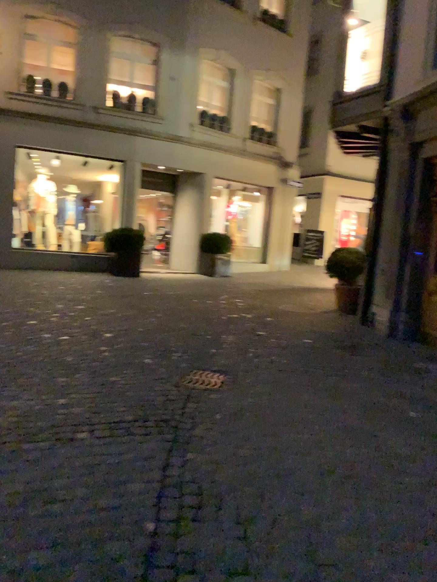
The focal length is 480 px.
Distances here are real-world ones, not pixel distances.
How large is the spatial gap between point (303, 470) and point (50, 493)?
136cm

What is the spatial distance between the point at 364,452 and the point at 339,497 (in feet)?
2.04

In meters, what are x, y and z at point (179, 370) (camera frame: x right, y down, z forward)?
(-0.36, 0.81, 4.56)

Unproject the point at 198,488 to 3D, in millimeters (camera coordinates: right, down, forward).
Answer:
(-101, 1056, 2496)

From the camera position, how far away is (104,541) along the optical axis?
6.64 feet

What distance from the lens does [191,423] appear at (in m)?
3.35

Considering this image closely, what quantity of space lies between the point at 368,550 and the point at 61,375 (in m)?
2.77

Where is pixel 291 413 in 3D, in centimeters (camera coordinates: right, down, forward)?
(55, 97, 362)

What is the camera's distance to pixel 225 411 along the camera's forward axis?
142 inches

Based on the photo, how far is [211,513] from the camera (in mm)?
2283

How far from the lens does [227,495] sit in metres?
2.44

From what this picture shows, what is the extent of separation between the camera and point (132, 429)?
314cm

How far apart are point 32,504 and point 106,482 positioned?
15.4 inches

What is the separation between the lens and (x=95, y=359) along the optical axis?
4.59m

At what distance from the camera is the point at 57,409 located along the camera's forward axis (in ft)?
10.9

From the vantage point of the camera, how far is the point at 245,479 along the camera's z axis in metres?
2.61
